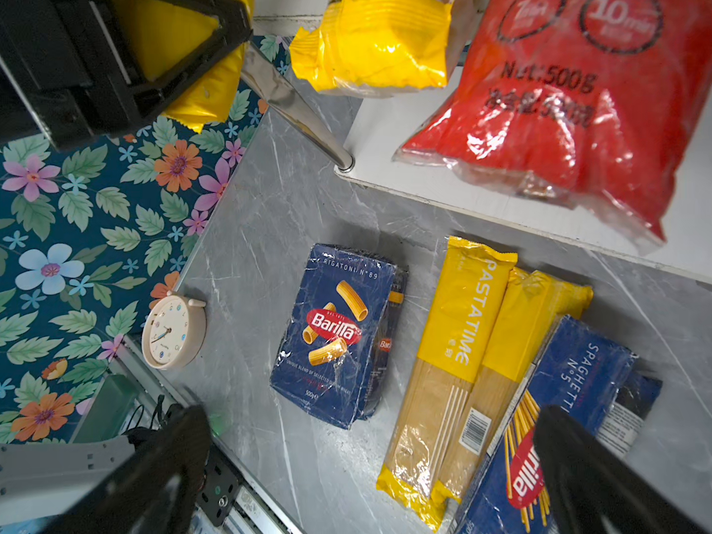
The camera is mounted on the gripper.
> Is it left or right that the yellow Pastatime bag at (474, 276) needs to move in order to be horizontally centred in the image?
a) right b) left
b
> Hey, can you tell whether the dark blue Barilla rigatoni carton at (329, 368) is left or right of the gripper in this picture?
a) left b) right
a
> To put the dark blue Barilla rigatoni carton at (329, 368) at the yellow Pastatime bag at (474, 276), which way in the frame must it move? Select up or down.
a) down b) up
b
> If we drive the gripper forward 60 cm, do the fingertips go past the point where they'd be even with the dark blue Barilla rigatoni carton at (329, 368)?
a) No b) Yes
b
